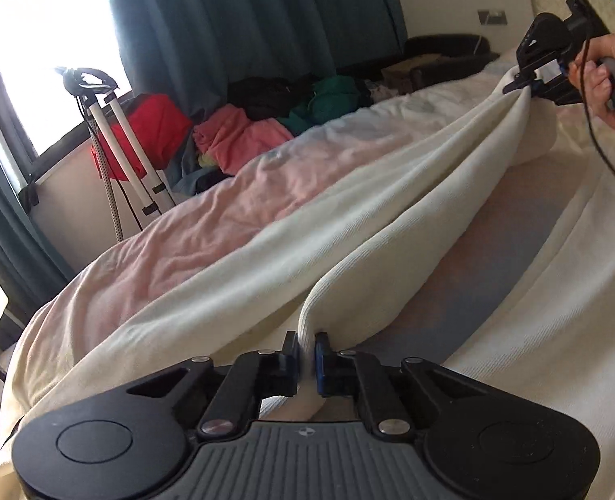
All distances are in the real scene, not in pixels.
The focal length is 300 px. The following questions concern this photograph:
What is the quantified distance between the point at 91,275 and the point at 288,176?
0.925 ft

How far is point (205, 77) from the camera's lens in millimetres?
1151

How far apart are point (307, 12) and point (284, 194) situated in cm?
140.6

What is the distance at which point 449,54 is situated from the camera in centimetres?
124.2

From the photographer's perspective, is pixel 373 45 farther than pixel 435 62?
Yes

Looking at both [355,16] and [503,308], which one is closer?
[503,308]

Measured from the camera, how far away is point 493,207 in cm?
22.9

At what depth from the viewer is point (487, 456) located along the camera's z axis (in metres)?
0.04

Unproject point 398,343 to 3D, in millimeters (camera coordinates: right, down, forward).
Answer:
(54, 54, 166)

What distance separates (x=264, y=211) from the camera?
0.34 m

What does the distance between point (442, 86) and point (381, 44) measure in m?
1.25

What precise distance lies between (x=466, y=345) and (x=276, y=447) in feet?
0.45

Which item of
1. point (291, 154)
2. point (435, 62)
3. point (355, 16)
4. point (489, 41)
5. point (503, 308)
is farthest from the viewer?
point (355, 16)

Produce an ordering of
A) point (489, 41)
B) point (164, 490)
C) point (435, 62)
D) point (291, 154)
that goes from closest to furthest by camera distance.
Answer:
point (164, 490) < point (291, 154) < point (435, 62) < point (489, 41)

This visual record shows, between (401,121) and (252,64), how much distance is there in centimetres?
113.2

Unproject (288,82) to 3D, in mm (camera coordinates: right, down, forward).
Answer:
(-74, -687, 1104)

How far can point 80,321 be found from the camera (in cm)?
25.4

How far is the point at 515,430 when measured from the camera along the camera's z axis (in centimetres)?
4.8

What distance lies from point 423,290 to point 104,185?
4.813 ft

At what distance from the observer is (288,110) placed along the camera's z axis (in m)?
1.06

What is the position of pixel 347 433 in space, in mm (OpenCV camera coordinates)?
(9, 40, 57)

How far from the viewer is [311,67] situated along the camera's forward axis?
4.471ft
